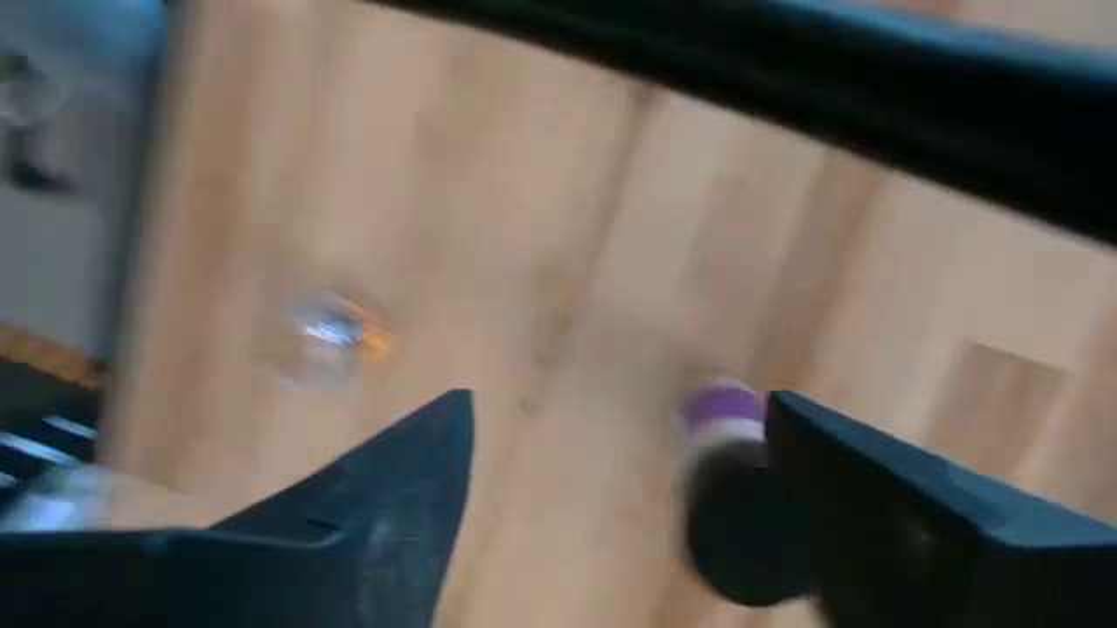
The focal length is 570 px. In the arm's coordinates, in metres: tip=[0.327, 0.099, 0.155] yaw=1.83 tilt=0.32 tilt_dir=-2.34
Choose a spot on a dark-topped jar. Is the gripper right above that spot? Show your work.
Dark-topped jar: pixel (742, 522)
Spot straight below the gripper: (648, 326)
Gap right in the picture ≈ 0.030 m
Gap up in the picture ≈ -0.045 m
Picture right, in the arm's axes = (cos(yaw), sin(yaw)) = (cos(1.83), sin(1.83)) = (-0.256, 0.967)
Picture up, in the arm's axes = (-sin(yaw), cos(yaw)) = (-0.967, -0.256)
Move = gap right × picture right + gap up × picture up = 0.030 × (-0.256, 0.967) + (-0.045) × (-0.967, -0.256) = (0.036, 0.041) m
New position = tip + move = (0.327, 0.099) + (0.036, 0.041) = (0.363, 0.140) m
Distance to move = √(0.036² + 0.041²) = 0.055 m
Lined up (within 0.02 m)? 0.055 ≥ 0.02, so no
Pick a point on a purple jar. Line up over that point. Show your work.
Purple jar: pixel (719, 407)
Spot straight below the gripper: (648, 326)
Gap right in the picture ≈ 0.029 m
Gap up in the picture ≈ -0.027 m
Picture right, in the arm's axes = (cos(yaw), sin(yaw)) = (cos(1.83), sin(1.83)) = (-0.256, 0.967)
Picture up, in the arm's axes = (-sin(yaw), cos(yaw)) = (-0.967, -0.256)
Move = gap right × picture right + gap up × picture up = 0.029 × (-0.256, 0.967) + (-0.027) × (-0.967, -0.256) = (0.019, 0.035) m
New position = tip + move = (0.327, 0.099) + (0.019, 0.035) = (0.346, 0.134) m
Distance to move = √(0.019² + 0.035²) = 0.040 m
Already lined up (within 0.02 m)? 0.040 ≥ 0.02, so no
